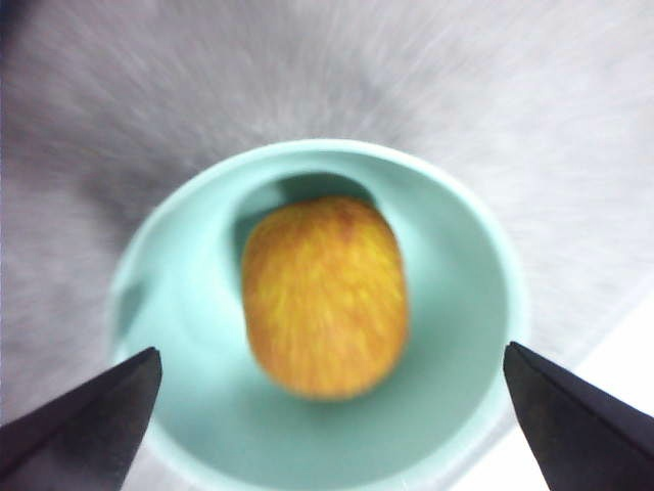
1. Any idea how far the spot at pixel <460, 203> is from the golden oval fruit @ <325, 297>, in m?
0.050
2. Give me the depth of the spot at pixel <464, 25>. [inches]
6.6
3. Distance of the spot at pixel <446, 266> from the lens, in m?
0.172
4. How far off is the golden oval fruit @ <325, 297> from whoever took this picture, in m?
0.146
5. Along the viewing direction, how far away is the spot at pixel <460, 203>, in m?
0.139
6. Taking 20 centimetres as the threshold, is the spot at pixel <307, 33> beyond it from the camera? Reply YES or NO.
NO.
